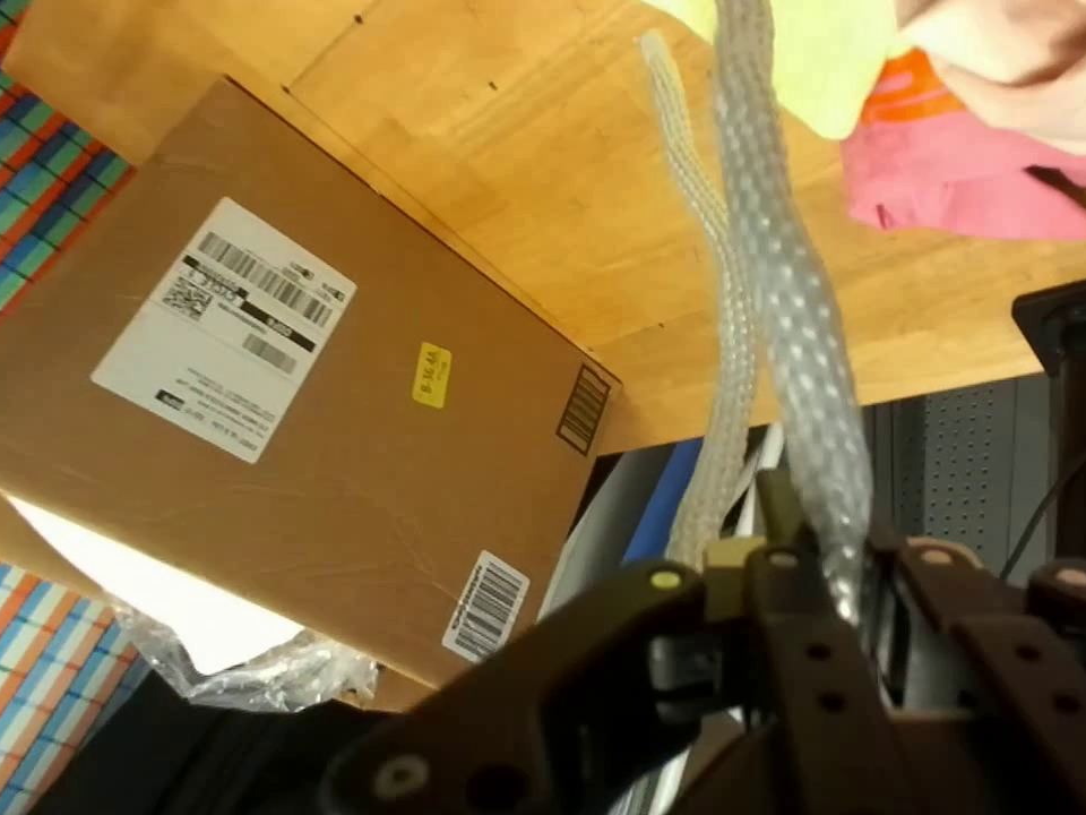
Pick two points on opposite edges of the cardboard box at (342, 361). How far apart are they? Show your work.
Real size ≈ 30.5 cm
Endpoints: (183, 570), (436, 240)
Apparent size = √((436 − 183)² + (570 − 240)²) = 416 px
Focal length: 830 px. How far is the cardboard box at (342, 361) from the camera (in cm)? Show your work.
Distance from the camera = focal length × real size / apparent size = 830 × 30.5 / 416 = 60.9 cm
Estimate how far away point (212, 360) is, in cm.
53.0
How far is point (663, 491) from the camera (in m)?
1.603
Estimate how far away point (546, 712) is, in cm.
9.4
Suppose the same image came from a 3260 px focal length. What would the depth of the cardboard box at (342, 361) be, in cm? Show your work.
Distance from the camera = focal length × real size / apparent size = 3260 × 30.5 / 416 = 239.0 cm
